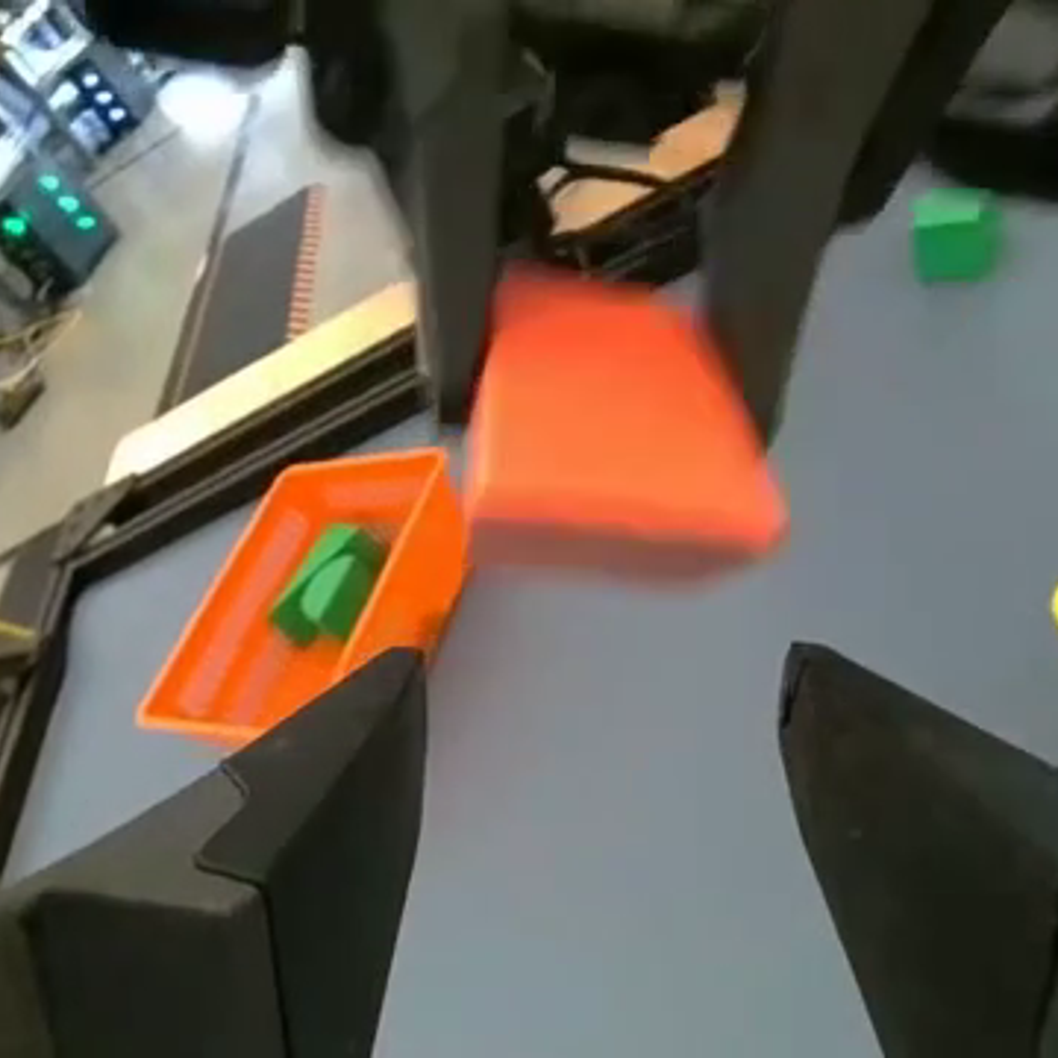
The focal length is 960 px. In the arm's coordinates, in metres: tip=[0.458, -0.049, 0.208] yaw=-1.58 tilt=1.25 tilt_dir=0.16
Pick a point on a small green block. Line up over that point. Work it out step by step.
Small green block: pixel (336, 598)
Spot straight below the gripper: (604, 704)
Offset right in the picture ~ -0.193 m
Offset up in the picture ~ 0.254 m
Picture right, in the arm's axes = (cos(yaw), sin(yaw)) = (cos(-1.58), sin(-1.58)) = (-0.009, -1.000)
Picture up, in the arm's axes = (-sin(yaw), cos(yaw)) = (1.000, -0.009)
Move = offset right * picture right + offset up * picture up = -0.193 * (-0.009, -1.000) + 0.254 * (1.000, -0.009) = (0.256, 0.191) m
Target = tip + move = (0.458, -0.049) + (0.256, 0.191) = (0.714, 0.142) m
Distance to move = sqrt(0.256**2 + 0.191**2) = 0.319 m
Lined up to begin with (within 0.02 m)? 0.319 >= 0.02, so no
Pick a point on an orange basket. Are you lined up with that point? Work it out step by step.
Orange basket: pixel (236, 680)
Spot straight below the gripper: (604, 704)
Offset right in the picture ~ -0.252 m
Offset up in the picture ~ 0.232 m
Picture right, in the arm's axes = (cos(yaw), sin(yaw)) = (cos(-1.58), sin(-1.58)) = (-0.009, -1.000)
Picture up, in the arm's axes = (-sin(yaw), cos(yaw)) = (1.000, -0.009)
Move = offset right * picture right + offset up * picture up = -0.252 * (-0.009, -1.000) + 0.232 * (1.000, -0.009) = (0.234, 0.250) m
Target = tip + move = (0.458, -0.049) + (0.234, 0.250) = (0.692, 0.201) m
Distance to move = sqrt(0.234**2 + 0.250**2) = 0.342 m
Lined up (within 0.02 m)? 0.342 >= 0.02, so no
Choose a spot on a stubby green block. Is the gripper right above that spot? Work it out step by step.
Stubby green block: pixel (968, 245)
Spot straight below the gripper: (604, 704)
Offset right in the picture ~ 0.124 m
Offset up in the picture ~ 0.326 m
Picture right, in the arm's axes = (cos(yaw), sin(yaw)) = (cos(-1.58), sin(-1.58)) = (-0.009, -1.000)
Picture up, in the arm's axes = (-sin(yaw), cos(yaw)) = (1.000, -0.009)
Move = offset right * picture right + offset up * picture up = 0.124 * (-0.009, -1.000) + 0.326 * (1.000, -0.009) = (0.325, -0.127) m
Target = tip + move = (0.458, -0.049) + (0.325, -0.127) = (0.783, -0.176) m
Distance to move = sqrt(0.325**2 + (-0.127)**2) = 0.349 m
Lined up (within 0.02 m)? 0.349 >= 0.02, so no
